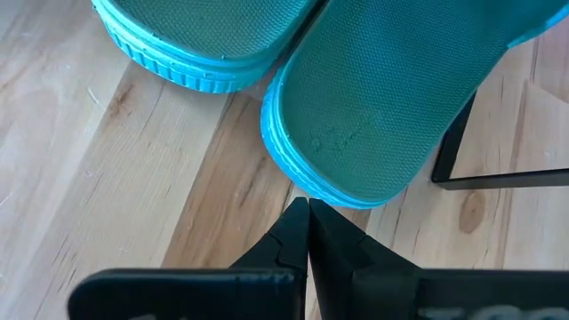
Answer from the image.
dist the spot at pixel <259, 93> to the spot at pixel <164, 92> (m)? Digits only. 0.042
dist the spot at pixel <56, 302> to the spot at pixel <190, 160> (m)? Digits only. 0.071
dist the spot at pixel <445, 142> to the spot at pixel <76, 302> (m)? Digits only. 0.179
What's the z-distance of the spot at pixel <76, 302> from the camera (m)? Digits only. 0.035
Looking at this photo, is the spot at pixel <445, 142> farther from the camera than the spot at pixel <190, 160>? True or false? true
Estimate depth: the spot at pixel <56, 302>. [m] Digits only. 0.105
